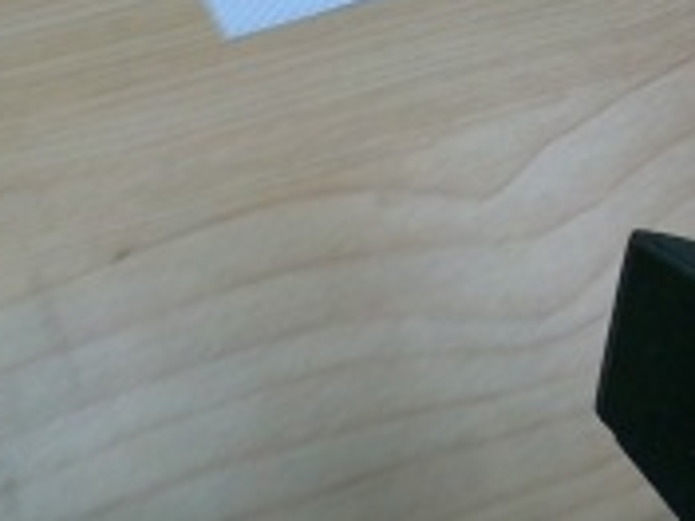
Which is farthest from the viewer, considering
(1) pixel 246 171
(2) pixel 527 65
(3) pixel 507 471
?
(2) pixel 527 65

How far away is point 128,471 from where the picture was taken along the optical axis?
127mm

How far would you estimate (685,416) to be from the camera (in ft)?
0.305

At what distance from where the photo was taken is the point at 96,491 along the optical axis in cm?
12.5

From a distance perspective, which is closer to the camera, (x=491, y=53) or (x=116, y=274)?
(x=116, y=274)

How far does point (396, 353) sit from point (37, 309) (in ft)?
0.198

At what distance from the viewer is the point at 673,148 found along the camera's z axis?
17.4cm

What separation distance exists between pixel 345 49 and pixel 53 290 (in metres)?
0.078

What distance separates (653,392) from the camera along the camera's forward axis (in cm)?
9.8

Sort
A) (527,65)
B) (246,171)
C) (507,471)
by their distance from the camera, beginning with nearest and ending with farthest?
(507,471) → (246,171) → (527,65)

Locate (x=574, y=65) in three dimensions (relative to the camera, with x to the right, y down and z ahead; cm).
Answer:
(4.5, -4.0, 18.2)

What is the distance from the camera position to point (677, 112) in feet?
0.586

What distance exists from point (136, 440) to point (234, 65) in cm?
8.0

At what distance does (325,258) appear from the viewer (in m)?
0.151

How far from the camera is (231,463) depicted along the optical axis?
0.130 metres

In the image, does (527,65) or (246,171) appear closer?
(246,171)

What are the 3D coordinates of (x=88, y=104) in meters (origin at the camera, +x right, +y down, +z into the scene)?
(-0.051, -0.031, 0.163)

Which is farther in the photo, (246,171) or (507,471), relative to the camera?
(246,171)

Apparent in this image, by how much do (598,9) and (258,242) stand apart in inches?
3.69

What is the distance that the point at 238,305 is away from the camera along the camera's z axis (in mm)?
144

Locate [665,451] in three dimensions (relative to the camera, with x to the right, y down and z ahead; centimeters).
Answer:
(3.3, 2.0, 9.7)

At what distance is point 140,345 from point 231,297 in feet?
0.057
